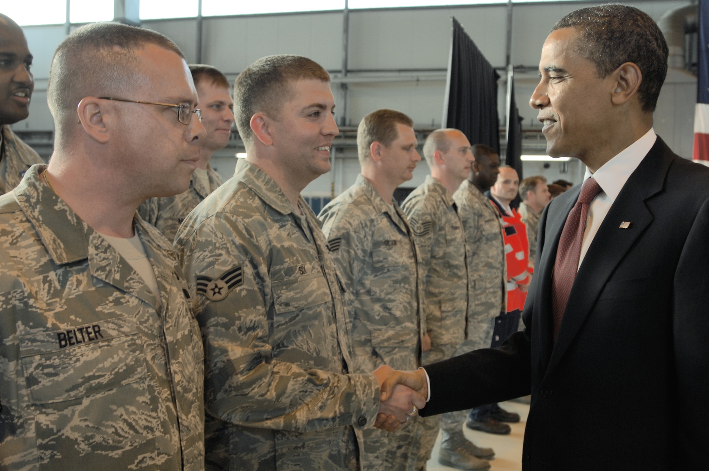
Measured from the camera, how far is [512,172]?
223 inches

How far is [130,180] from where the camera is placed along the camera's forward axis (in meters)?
1.14

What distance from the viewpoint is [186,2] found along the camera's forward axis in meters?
12.8

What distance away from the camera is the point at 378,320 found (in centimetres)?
274

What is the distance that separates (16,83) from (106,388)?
1.31 metres

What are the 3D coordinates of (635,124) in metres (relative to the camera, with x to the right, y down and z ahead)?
(0.63, -0.25, 1.31)

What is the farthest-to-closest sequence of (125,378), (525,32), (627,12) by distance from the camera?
(525,32) → (627,12) → (125,378)

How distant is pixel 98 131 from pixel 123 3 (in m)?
11.4

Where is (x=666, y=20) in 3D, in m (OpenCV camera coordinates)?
(5.12, -3.54, 9.57)

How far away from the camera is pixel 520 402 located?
5.02 metres

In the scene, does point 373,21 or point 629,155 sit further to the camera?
point 373,21

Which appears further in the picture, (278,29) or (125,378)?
(278,29)

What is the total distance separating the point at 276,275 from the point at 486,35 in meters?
11.1

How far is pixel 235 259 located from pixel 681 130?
11836mm

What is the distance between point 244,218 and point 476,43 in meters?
10.9

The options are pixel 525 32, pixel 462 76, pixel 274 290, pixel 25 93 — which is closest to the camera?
pixel 274 290

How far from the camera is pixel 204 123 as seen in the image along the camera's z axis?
261cm

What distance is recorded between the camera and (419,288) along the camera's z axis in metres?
2.94

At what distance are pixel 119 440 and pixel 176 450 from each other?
118 mm

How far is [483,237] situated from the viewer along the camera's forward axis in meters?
4.26

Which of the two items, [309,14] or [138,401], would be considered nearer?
[138,401]

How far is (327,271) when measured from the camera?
5.48 ft

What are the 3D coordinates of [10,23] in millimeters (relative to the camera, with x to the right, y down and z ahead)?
(-1095, -676, 1919)
